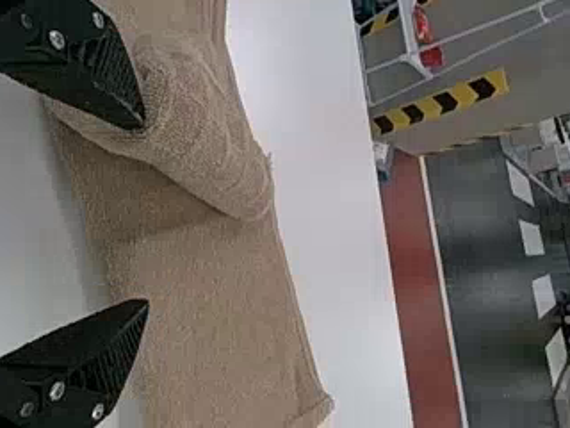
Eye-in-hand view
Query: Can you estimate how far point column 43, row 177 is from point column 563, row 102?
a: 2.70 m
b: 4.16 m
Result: a
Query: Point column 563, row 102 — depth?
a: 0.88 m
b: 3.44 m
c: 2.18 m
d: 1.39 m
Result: c
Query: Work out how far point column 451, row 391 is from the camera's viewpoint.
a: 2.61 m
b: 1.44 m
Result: a
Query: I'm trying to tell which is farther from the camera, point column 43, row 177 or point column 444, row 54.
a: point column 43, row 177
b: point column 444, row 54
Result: b
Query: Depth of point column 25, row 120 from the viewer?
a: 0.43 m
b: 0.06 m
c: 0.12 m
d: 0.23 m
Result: d
